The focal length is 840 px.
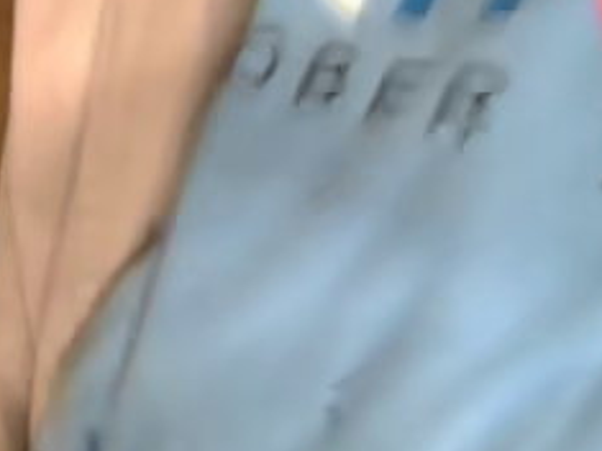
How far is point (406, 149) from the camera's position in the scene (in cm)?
20.2

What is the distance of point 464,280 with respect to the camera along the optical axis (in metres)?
0.202

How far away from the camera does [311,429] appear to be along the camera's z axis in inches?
8.17

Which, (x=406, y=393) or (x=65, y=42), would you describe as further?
(x=65, y=42)

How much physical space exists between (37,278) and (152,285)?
0.146 feet

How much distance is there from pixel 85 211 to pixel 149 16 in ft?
0.182

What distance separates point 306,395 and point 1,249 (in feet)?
0.332

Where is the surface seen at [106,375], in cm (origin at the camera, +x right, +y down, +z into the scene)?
(-5.1, 3.9, 21.0)

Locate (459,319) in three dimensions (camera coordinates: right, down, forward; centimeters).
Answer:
(3.5, 2.2, 20.2)

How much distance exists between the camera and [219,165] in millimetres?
204

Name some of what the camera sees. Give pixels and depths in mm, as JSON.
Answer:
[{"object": "shirt", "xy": [546, 370], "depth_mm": 202}]

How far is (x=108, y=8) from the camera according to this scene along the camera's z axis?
0.753ft

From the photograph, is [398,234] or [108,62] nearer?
[398,234]

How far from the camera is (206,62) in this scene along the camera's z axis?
0.217m

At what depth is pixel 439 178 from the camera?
7.91 inches

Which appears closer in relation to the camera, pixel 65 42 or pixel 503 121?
pixel 503 121

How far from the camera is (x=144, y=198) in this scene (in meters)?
0.217
